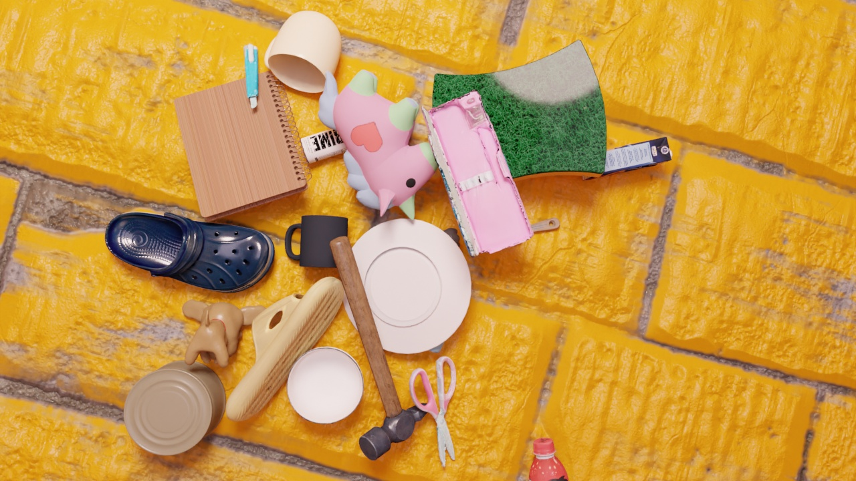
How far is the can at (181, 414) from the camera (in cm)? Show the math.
Endpoints: (124, 408), (225, 408)
Actual span ≈ 15.0 cm
Span in pixels = 225 - 124 = 101 px
Focal length ≈ 610 px
Distance = focal length × actual span / span in pixels = 610 × 15.0 / 101 = 90.6 cm
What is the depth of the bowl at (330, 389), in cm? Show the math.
Endpoints: (325, 346), (325, 424)
Actual span ≈ 11.8 cm
Span in pixels = 424 - 346 = 78 px
Distance = focal length × actual span / span in pixels = 610 × 11.8 / 78 = 92.3 cm
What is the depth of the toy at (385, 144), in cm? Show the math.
Endpoints: (352, 78), (414, 218)
Actual span ≈ 22.6 cm
Span in pixels = √((414 - 352)² + (218 - 78)²) = 153 px
Distance = focal length × actual span / span in pixels = 610 × 22.6 / 153 = 90.1 cm
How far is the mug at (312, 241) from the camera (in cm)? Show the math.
Endpoints: (285, 235), (347, 235)
Actual span ≈ 9.6 cm
Span in pixels = 347 - 285 = 62 px
Distance = focal length × actual span / span in pixels = 610 × 9.6 / 62 = 94.5 cm
